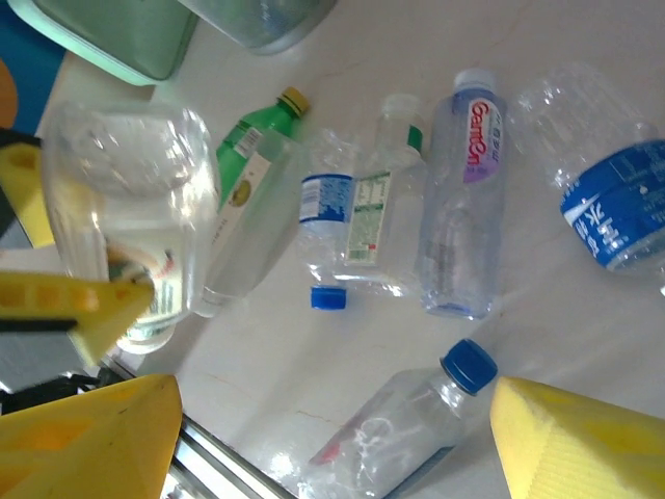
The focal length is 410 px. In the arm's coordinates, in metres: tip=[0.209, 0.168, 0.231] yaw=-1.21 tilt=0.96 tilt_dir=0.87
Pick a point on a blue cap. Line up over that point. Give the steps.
Blue cap: at (470, 367)
Going straight down, the gripper lands at: (530, 392)
Offset right in the picture ≈ -0.026 m
Offset up in the picture ≈ 0.015 m
Picture right, in the arm's axes = (cos(yaw), sin(yaw)) = (cos(-1.21), sin(-1.21)) = (0.353, -0.936)
Picture up, in the arm's axes = (-sin(yaw), cos(yaw)) = (0.936, 0.353)
Move = offset right * picture right + offset up * picture up = -0.026 * (0.353, -0.936) + 0.015 * (0.936, 0.353) = (0.005, 0.030) m
Target = tip + move = (0.209, 0.168) + (0.005, 0.030) = (0.214, 0.198) m
Distance to move = sqrt(0.005^2 + 0.030^2) = 0.030 m
Already lined up (within 0.02 m)? 0.030 >= 0.02, so no
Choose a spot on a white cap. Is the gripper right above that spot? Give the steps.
White cap: at (475, 79)
Going straight down, the gripper lands at: (530, 392)
Offset right in the picture ≈ 0.001 m
Offset up in the picture ≈ 0.216 m
Picture right, in the arm's axes = (cos(yaw), sin(yaw)) = (cos(-1.21), sin(-1.21)) = (0.353, -0.936)
Picture up, in the arm's axes = (-sin(yaw), cos(yaw)) = (0.936, 0.353)
Move = offset right * picture right + offset up * picture up = 0.001 * (0.353, -0.936) + 0.216 * (0.936, 0.353) = (0.203, 0.075) m
Target = tip + move = (0.209, 0.168) + (0.203, 0.075) = (0.412, 0.243) m
Distance to move = sqrt(0.203^2 + 0.075^2) = 0.216 m
Lined up (within 0.02 m)? 0.216 >= 0.02, so no
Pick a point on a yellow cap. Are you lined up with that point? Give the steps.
Yellow cap: at (295, 101)
Going straight down, the gripper lands at: (530, 392)
Offset right in the picture ≈ -0.191 m
Offset up in the picture ≈ 0.300 m
Picture right, in the arm's axes = (cos(yaw), sin(yaw)) = (cos(-1.21), sin(-1.21)) = (0.353, -0.936)
Picture up, in the arm's axes = (-sin(yaw), cos(yaw)) = (0.936, 0.353)
Move = offset right * picture right + offset up * picture up = -0.191 * (0.353, -0.936) + 0.300 * (0.936, 0.353) = (0.213, 0.285) m
Target = tip + move = (0.209, 0.168) + (0.213, 0.285) = (0.422, 0.453) m
Distance to move = sqrt(0.213^2 + 0.285^2) = 0.356 m
Lined up (within 0.02 m)? 0.356 >= 0.02, so no
